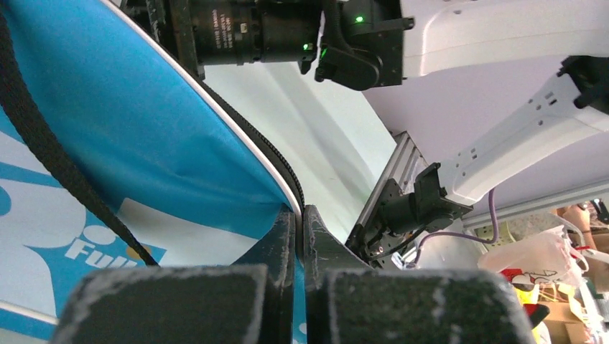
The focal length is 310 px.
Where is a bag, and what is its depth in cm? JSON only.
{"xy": [533, 261], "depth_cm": 70.2}
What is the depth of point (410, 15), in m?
0.243
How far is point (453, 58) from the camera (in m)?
0.262
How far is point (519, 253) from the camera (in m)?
0.728
